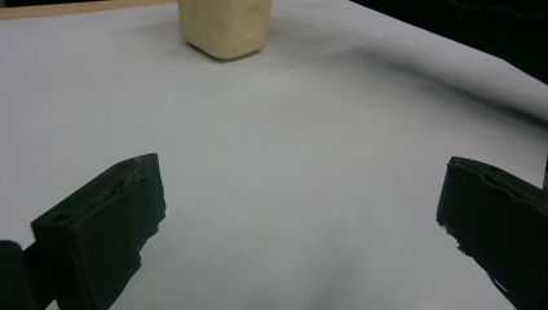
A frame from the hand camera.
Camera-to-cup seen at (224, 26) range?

Approx. 11.0 inches

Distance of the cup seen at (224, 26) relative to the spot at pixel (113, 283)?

Approx. 10.5 inches

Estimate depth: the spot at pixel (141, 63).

Approx. 10.9 inches

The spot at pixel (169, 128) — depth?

Approx. 8.4 inches

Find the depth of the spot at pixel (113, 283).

Approx. 2.6 inches

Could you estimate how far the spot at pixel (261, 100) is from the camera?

Approx. 10.5 inches

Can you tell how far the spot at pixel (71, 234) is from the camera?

Approx. 2.2 inches

